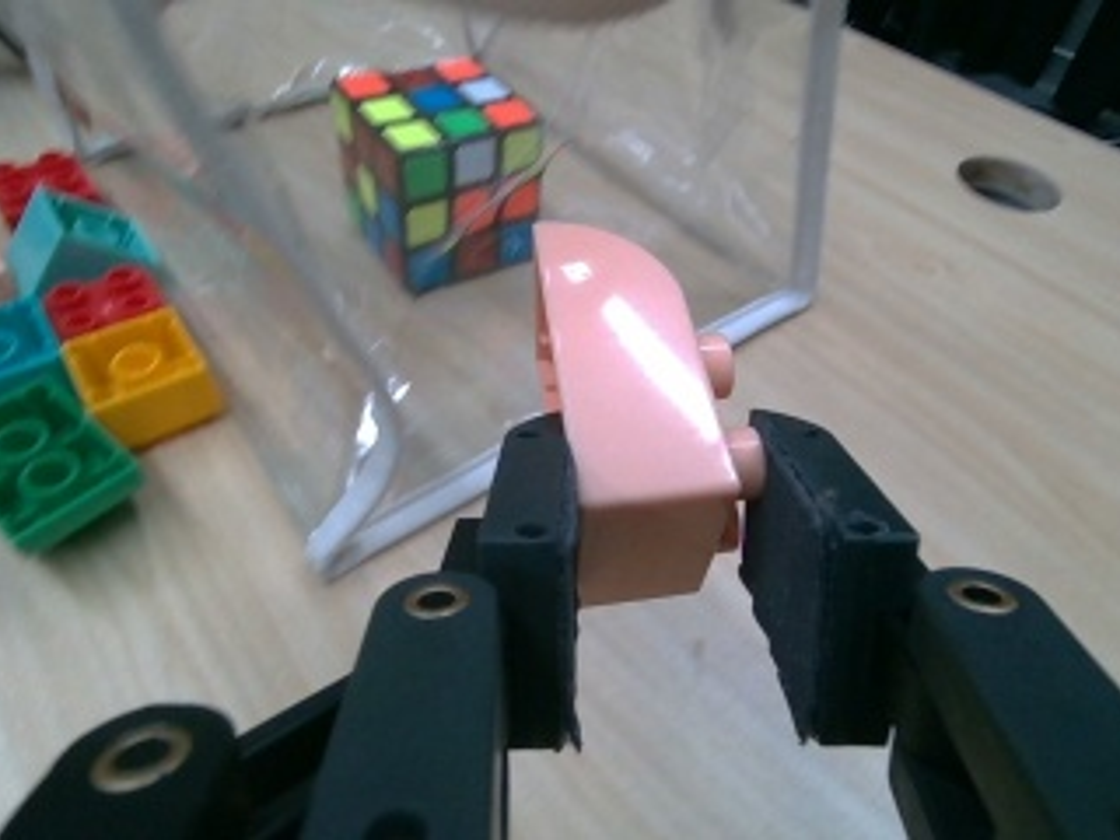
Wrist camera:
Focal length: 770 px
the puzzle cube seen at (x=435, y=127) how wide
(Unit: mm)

Edge to edge, the puzzle cube seen at (x=435, y=127) spans 71 millimeters.

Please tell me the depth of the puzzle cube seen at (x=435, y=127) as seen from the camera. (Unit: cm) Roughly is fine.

From the viewpoint of this photo, the puzzle cube seen at (x=435, y=127) is 25 centimeters away.

